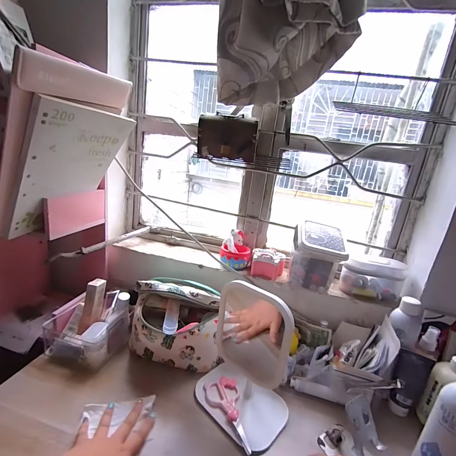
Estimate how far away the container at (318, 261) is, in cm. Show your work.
Endpoints: (318, 223), (318, 293)
Real size ≈ 17.9 cm
Size in pixels = 293 - 223 = 70 px
Focal length ≈ 260 px
Distance = focal length × real size / size in pixels = 260 × 17.9 / 70 = 66.5 cm
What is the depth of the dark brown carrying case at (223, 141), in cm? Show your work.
Endpoints: (197, 138), (256, 138)
Real size ≈ 14.1 cm
Size in pixels = 256 - 197 = 59 px
Distance = focal length × real size / size in pixels = 260 × 14.1 / 59 = 62.1 cm
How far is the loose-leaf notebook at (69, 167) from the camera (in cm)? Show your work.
Endpoints: (44, 94), (9, 239)
Real size ≈ 31.1 cm
Size in pixels = √((44 - 9)² + (239 - 94)²) = 149 px
Distance = focal length × real size / size in pixels = 260 × 31.1 / 149 = 54.3 cm
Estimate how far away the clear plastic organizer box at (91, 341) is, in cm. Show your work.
Endpoints: (43, 336), (128, 336)
Real size ≈ 19.9 cm
Size in pixels = 128 - 43 = 85 px
Distance = focal length × real size / size in pixels = 260 × 19.9 / 85 = 60.9 cm
